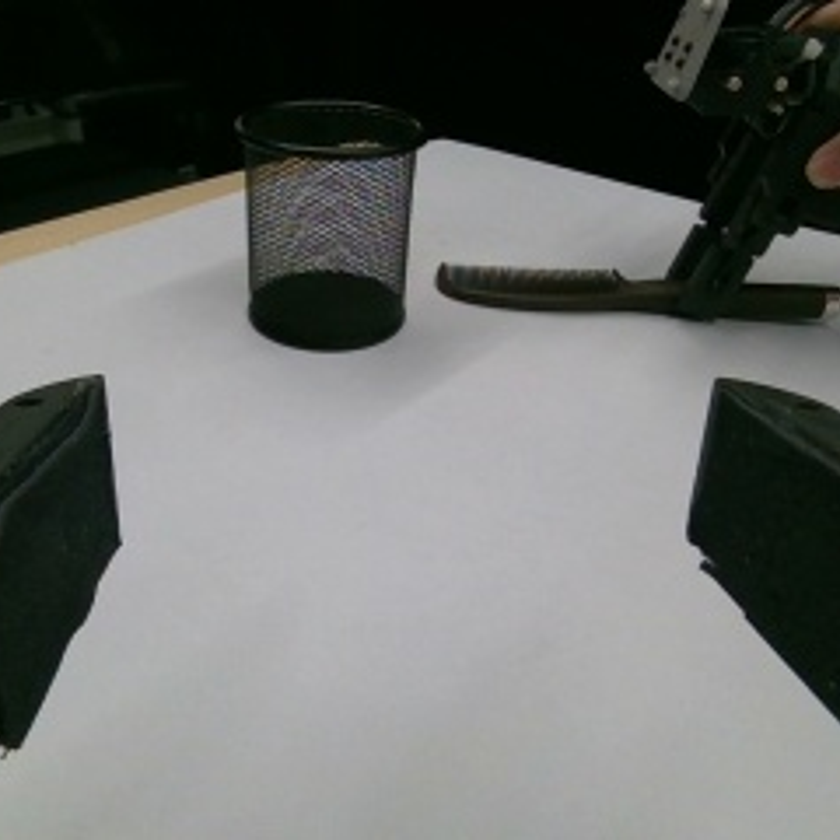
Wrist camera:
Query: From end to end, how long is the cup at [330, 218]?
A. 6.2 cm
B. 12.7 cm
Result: B
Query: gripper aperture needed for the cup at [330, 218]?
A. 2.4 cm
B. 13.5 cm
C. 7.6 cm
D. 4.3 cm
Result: C
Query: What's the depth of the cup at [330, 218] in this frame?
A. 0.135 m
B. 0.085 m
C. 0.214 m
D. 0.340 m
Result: D
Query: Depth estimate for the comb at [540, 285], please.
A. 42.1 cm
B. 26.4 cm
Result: A
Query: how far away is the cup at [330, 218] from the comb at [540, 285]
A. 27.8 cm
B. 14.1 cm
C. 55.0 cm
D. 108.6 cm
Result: B
